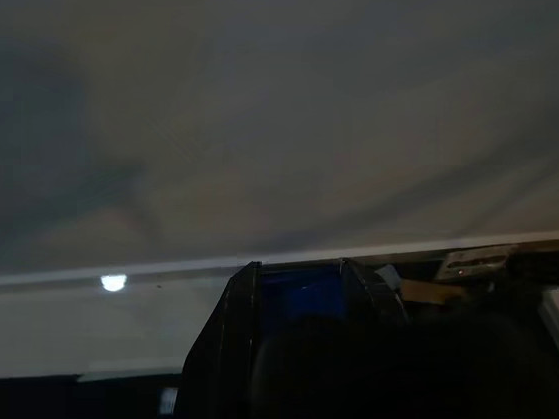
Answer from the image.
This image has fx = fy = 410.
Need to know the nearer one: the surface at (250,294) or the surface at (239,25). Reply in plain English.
The nearer one is the surface at (250,294).
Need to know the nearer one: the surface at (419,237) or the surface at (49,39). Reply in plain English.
The nearer one is the surface at (49,39).
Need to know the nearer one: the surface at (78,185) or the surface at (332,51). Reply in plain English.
The nearer one is the surface at (332,51).
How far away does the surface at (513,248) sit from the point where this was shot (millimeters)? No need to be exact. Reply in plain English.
598 millimeters.
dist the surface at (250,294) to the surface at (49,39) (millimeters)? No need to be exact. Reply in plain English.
Somewhere around 163 millimeters.
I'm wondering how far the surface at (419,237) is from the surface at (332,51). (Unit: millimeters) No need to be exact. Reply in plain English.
approx 400 millimeters
